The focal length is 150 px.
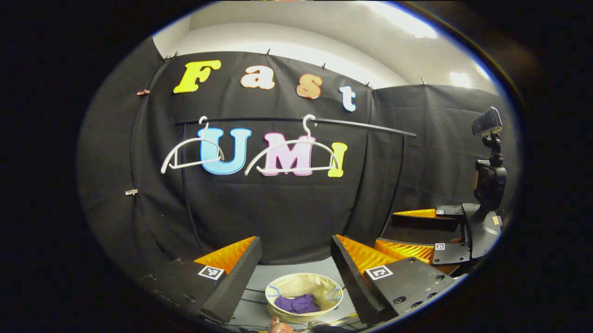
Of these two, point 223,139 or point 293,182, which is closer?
point 223,139

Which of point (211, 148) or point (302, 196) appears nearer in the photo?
point (211, 148)

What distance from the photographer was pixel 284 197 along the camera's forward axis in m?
0.99

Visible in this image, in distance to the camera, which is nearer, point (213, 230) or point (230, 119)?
point (230, 119)

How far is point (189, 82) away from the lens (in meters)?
0.61

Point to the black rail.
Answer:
[361,125]

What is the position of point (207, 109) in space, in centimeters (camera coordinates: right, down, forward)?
(-53.4, -40.5, 70.9)

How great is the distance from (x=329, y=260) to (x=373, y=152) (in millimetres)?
1247

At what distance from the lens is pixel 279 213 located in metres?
1.00

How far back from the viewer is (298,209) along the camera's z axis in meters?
1.04

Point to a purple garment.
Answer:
(297, 304)

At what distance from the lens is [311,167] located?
3.377 ft

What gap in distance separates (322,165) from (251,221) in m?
0.67

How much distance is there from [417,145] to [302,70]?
3.482 ft

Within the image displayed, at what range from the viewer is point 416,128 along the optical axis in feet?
2.64

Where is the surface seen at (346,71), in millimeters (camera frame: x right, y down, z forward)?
(487, -1070, 1073)

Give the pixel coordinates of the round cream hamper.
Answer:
(282, 285)

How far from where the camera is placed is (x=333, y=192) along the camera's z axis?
1.10 metres

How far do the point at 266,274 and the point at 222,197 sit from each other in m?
0.87

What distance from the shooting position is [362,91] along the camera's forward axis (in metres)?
1.04
